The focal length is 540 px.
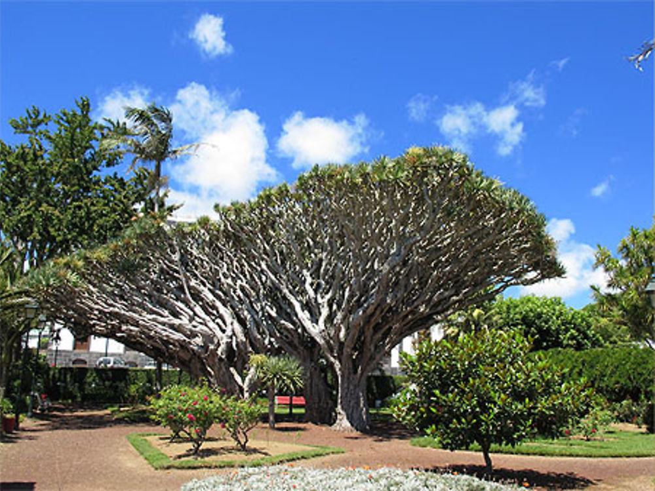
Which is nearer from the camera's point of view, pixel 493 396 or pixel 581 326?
pixel 493 396

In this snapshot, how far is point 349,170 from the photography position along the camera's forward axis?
1842 centimetres

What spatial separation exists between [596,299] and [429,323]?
6809mm

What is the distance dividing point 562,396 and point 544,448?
652cm

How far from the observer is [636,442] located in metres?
17.1

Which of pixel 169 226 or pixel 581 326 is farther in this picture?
pixel 581 326

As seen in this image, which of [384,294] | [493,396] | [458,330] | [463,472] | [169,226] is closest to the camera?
[493,396]

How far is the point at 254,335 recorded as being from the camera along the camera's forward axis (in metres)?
22.4

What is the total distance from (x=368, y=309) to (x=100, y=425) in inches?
442

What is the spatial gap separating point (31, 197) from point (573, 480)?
24.4 m

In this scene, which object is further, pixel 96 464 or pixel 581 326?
pixel 581 326

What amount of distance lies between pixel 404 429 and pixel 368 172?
10.8 m

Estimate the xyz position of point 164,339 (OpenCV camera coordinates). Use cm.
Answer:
(-739, 424, 2423)

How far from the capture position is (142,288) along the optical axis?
79.3 ft

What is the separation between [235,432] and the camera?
13.6 meters

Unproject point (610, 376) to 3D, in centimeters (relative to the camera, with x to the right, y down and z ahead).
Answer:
(1281, 594, 2429)

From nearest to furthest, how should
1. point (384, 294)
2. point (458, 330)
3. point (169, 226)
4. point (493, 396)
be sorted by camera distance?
point (493, 396)
point (384, 294)
point (169, 226)
point (458, 330)

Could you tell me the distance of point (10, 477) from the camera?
33.4ft

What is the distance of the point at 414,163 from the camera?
17439mm

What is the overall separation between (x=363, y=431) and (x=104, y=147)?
18.4 meters

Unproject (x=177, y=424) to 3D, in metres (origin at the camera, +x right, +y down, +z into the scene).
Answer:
(-3.60, 4.29, 12.84)

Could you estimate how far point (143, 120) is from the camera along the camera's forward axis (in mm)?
28791

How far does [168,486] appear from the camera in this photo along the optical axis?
948 centimetres
